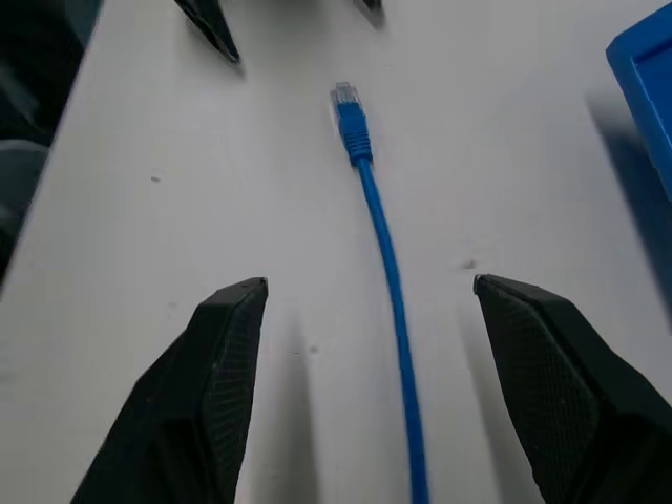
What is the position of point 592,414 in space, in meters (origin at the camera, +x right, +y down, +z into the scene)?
(0.039, 0.024, 0.060)

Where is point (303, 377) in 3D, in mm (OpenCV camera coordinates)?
(-9, 42, 137)

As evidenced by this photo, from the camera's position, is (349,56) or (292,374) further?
(349,56)

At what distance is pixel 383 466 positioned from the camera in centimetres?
12.6

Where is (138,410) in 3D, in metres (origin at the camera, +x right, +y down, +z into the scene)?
(-0.028, 0.023, 0.061)

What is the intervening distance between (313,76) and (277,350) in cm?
12.8

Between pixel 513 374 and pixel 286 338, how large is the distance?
0.259 feet

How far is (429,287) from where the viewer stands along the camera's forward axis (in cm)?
15.0

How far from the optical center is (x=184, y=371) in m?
0.07

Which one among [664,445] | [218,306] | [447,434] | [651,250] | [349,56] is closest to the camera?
[664,445]

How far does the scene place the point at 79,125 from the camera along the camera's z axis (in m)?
0.18

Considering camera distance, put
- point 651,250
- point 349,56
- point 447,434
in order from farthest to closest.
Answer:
point 349,56 → point 651,250 → point 447,434

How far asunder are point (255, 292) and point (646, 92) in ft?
0.51

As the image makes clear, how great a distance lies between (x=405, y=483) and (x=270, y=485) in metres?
0.04

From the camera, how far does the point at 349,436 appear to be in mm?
129

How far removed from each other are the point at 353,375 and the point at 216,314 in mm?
73

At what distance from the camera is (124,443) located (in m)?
0.06

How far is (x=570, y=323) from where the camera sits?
72 mm

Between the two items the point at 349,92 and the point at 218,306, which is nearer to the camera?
the point at 218,306

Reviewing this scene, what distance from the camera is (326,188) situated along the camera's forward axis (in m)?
0.17

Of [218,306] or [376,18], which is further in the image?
[376,18]

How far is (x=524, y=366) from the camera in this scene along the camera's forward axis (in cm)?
7.9

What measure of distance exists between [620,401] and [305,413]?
0.09 metres
